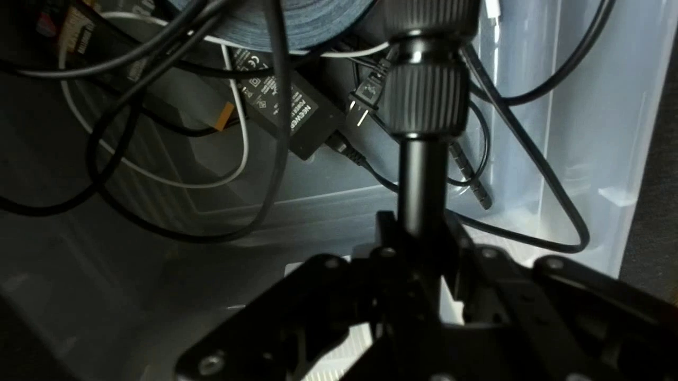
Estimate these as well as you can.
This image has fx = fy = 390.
Operator: Which is more close to camera, the power adapter at (311, 126) or point (642, 269)?
[A] the power adapter at (311, 126)
[B] point (642, 269)
Robot: A
Operator: Estimate the distance between the camera and the stick at (421, 183).
[A] 146 mm
[B] 416 mm
[C] 247 mm
[D] 701 mm
Robot: A
Operator: Using depth, how far is the stick at (421, 183) from point (338, 88)?
[A] 167 mm
[B] 79 mm
[C] 352 mm
Robot: A
Operator: Of point (59, 125) and point (588, 73), is the latter farther from the camera?
[A] Yes
[B] No
Robot: B
